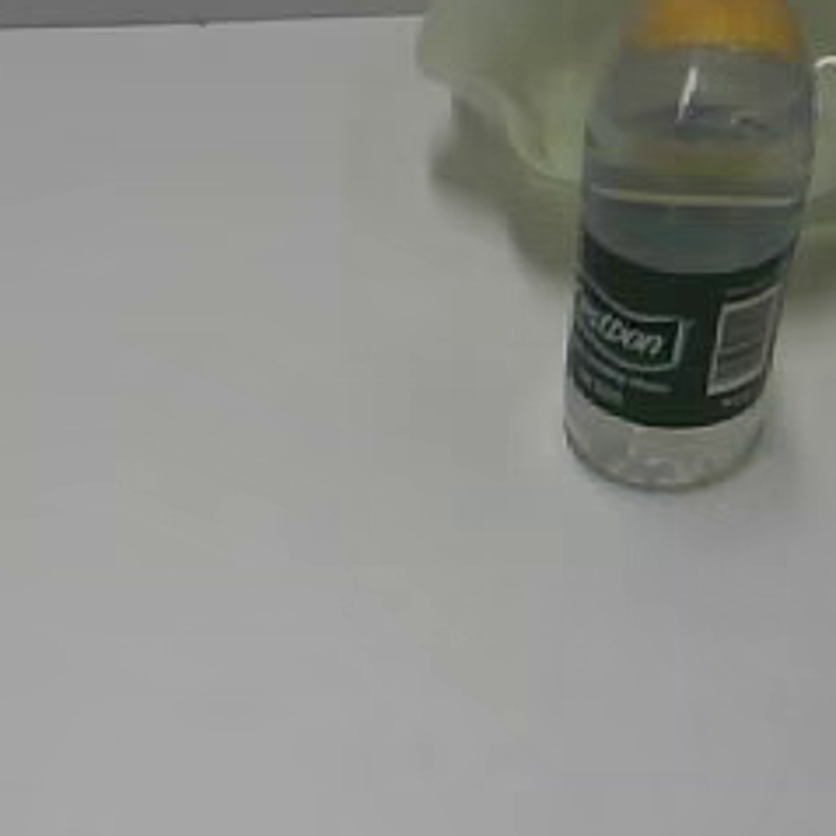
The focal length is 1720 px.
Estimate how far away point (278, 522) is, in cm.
49.7
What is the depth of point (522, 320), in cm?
55.8
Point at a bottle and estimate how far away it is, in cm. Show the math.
Location: (701, 120)
Edges: (587, 181), (803, 199)
Span in the image = sqrt((803 - 587)^2 + (199 - 181)^2) = 217 px
Actual span: about 5.5 cm
Distance = focal length * actual span / span in the image = 1720 * 5.5 / 217 = 43.6 cm
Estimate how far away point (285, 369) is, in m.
0.54
